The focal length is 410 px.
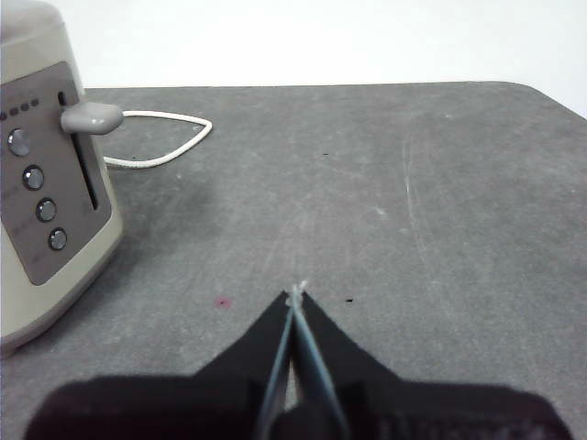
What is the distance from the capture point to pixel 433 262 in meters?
0.327

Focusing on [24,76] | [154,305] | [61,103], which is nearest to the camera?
[24,76]

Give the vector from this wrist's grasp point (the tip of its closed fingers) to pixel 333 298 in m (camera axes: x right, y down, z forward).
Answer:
(0.023, 0.031, 0.163)

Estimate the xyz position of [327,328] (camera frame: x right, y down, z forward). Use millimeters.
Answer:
(7, 27, 102)

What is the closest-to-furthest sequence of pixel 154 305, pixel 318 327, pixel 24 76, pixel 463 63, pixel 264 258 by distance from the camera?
pixel 318 327
pixel 24 76
pixel 154 305
pixel 264 258
pixel 463 63

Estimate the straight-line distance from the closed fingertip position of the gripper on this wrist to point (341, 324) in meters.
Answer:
0.153

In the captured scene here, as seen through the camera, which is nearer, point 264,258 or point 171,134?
point 264,258

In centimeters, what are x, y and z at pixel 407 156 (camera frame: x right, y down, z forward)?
(12.5, -7.3, 48.6)

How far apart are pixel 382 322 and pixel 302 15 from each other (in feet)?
1.806

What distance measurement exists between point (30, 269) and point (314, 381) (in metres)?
0.212

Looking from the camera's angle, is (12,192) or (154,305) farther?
(154,305)

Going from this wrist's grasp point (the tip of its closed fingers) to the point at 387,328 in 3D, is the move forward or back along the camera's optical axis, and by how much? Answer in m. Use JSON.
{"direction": "forward", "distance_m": 0.140}

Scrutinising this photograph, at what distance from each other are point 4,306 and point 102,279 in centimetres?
8.6

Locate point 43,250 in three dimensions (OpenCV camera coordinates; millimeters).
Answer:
(-150, 19, 242)

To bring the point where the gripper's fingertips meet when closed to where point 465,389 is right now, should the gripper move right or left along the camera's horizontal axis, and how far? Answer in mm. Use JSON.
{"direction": "right", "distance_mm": 23}

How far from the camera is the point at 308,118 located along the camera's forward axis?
0.589 meters

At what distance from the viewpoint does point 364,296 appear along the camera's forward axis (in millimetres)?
298

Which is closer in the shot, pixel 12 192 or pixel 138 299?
pixel 12 192

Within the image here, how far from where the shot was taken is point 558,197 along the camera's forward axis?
0.404m

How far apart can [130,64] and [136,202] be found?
1.313 feet

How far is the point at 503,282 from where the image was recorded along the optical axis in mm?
308

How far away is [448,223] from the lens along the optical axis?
0.371 metres

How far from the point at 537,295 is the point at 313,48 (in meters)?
0.538

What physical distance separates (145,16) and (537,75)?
661mm

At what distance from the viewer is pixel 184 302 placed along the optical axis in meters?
0.295

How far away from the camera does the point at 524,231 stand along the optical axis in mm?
360

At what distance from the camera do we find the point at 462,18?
66.5 cm
